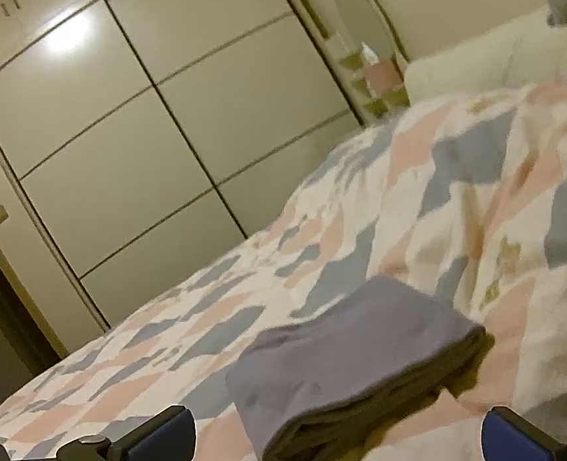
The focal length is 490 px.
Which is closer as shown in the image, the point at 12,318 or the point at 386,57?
the point at 386,57

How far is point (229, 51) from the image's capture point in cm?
244.3

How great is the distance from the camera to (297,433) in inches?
13.76

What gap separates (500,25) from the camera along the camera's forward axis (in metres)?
1.21

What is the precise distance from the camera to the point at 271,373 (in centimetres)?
45.4

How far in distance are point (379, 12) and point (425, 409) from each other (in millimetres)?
1822

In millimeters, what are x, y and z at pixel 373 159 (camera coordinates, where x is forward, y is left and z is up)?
(842, -153, 125)

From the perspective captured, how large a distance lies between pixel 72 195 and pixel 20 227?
13.32 inches

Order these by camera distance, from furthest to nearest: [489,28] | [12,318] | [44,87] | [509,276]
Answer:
[12,318]
[44,87]
[489,28]
[509,276]

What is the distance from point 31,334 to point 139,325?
2719 mm

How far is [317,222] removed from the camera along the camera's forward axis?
1141 mm

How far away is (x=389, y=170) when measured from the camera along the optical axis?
762 millimetres

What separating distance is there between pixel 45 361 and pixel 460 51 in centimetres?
360.7

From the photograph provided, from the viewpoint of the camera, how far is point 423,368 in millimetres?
355

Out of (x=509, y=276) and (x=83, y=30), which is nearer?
(x=509, y=276)

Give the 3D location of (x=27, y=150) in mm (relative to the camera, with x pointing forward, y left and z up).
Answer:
(2333, 1342, 454)

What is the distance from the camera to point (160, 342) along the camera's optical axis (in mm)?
1069

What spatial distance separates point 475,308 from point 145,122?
2250mm

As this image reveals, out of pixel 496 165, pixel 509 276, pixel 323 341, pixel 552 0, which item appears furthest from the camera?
pixel 552 0

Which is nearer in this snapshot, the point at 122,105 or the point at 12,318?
the point at 122,105

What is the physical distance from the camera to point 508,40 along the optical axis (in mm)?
1028

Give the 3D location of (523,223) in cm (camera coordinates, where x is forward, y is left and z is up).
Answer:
(43.8, -22.9, 1.2)

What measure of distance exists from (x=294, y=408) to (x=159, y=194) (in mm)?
2183
